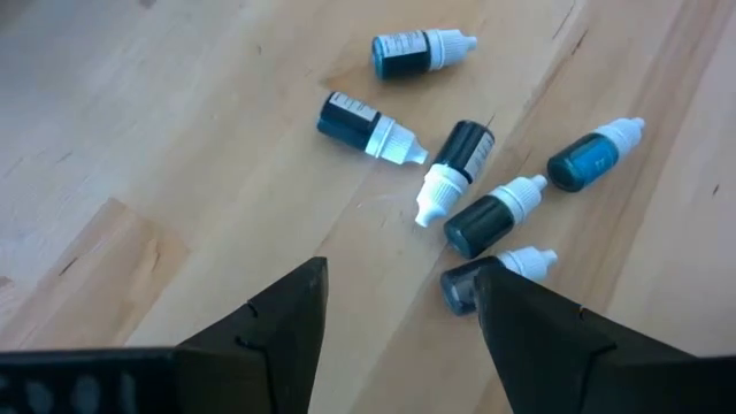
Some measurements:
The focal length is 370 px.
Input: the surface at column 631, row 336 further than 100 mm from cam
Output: no
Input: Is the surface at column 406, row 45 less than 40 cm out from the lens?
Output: yes
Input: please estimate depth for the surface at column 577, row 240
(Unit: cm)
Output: 17.2 cm
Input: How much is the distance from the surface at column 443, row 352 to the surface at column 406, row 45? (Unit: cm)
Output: 13.5 cm
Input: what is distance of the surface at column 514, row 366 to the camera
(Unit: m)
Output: 0.083 m
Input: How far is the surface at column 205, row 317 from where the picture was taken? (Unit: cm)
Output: 15.2 cm
